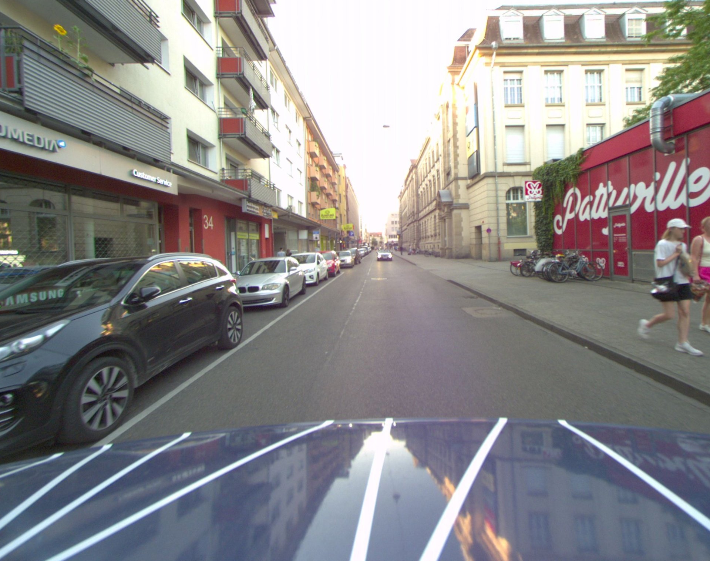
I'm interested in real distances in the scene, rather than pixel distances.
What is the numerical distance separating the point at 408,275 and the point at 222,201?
408 inches

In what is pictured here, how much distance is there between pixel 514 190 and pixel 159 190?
2558cm

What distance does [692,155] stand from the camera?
7.60 metres

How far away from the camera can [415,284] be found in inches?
591

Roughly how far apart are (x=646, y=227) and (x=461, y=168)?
2384 cm

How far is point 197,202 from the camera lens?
38.7 ft

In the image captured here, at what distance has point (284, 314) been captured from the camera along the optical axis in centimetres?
957

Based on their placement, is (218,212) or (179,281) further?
(218,212)

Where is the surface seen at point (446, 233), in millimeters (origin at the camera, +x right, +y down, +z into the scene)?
(9602, -4834, 33435)

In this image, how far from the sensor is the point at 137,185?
354 inches

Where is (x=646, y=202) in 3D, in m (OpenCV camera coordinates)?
(8.95, -2.37, 9.22)

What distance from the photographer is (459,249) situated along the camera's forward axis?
31.9 meters

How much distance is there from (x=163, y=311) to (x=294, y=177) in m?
27.6

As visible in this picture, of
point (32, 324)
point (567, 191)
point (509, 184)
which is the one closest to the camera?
point (32, 324)

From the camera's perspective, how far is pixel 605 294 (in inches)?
363

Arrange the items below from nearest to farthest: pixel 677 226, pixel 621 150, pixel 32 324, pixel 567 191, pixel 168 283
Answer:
pixel 32 324
pixel 168 283
pixel 677 226
pixel 621 150
pixel 567 191

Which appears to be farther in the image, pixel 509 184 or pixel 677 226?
pixel 509 184

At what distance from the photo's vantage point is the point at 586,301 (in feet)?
27.7

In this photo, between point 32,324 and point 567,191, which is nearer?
point 32,324

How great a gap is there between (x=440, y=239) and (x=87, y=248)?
35.7 metres

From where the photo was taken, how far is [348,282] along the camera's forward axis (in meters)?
16.5

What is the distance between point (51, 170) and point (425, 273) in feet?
54.4

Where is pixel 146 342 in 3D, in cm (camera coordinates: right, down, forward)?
(-222, 65, 399)
